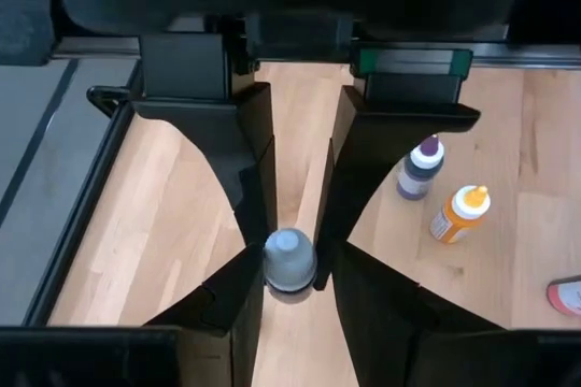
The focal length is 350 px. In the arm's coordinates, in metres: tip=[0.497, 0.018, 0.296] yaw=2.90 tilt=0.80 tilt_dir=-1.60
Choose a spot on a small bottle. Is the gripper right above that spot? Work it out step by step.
Small bottle: pixel (288, 258)
Spot straight below the gripper: (302, 257)
Error right in the image ≈ -0.003 m
Error up in the image ≈ -0.002 m
Image right, in the arm's axes = (cos(yaw), sin(yaw)) = (cos(2.90), sin(2.90)) = (-0.971, 0.239)
Image up, in the arm's axes = (-sin(yaw), cos(yaw)) = (-0.239, -0.971)
Move = error right × image right + error up × image up = -0.003 × (-0.971, 0.239) + (-0.002) × (-0.239, -0.971) = (0.003, 0.001) m
New position = tip + move = (0.497, 0.018) + (0.003, 0.001) = (0.500, 0.019) m
Distance to move = √(0.003² + 0.001²) = 0.003 m
Lined up (within 0.02 m)? 0.003 < 0.02, so yes
